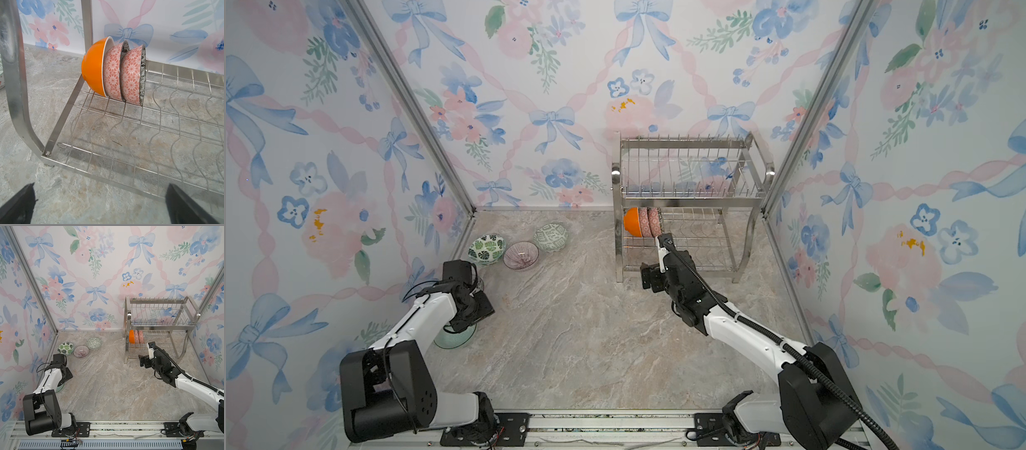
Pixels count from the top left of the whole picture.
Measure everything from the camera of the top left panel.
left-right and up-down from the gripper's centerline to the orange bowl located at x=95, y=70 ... left by 6 millimetres, then up by 36 millimetres
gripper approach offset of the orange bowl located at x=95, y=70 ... 204 millimetres
